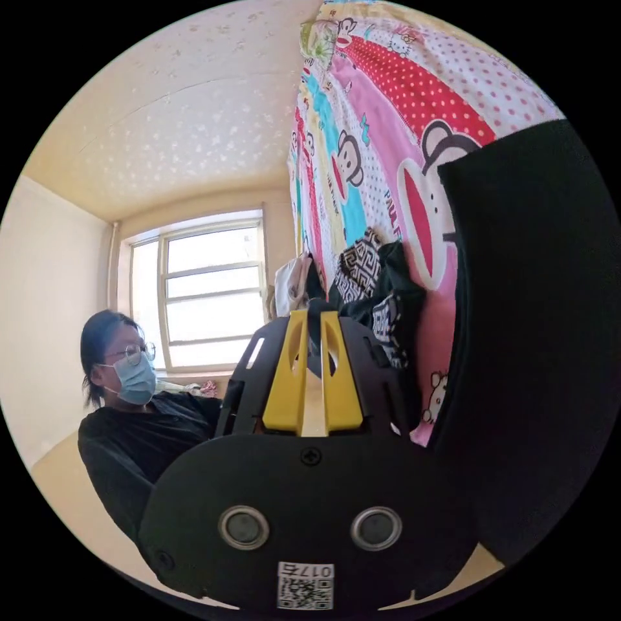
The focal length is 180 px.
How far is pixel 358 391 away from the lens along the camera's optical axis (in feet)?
0.226

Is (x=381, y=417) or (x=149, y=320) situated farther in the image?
(x=149, y=320)

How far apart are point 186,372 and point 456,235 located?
232.9 centimetres

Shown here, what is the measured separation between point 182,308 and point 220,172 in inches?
56.94

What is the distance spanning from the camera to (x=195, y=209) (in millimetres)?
1446

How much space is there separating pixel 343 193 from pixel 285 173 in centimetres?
142.2

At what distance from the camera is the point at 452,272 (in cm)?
15.7

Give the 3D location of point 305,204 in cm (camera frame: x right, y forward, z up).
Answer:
(-2.1, 82.1, 56.7)

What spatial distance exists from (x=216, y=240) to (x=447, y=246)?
2.102 meters

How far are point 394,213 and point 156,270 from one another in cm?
245.0

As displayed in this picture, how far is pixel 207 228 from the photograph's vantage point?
1.653 m

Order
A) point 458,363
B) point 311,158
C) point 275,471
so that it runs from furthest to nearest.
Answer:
1. point 311,158
2. point 458,363
3. point 275,471

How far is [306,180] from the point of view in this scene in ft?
2.431

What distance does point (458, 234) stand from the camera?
13.4 centimetres

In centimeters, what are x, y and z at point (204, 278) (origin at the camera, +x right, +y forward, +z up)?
(-112.9, 173.0, 40.6)

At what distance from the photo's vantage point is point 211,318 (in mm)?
1767

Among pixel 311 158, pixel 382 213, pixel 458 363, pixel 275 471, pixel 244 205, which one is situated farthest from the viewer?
pixel 244 205

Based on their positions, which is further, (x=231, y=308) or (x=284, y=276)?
(x=231, y=308)

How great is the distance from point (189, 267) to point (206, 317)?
599mm

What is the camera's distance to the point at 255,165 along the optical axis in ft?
3.991

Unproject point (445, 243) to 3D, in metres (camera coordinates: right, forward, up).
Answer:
(0.151, 0.159, 0.081)

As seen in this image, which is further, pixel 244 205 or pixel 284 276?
pixel 244 205

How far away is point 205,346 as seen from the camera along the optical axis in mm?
1775
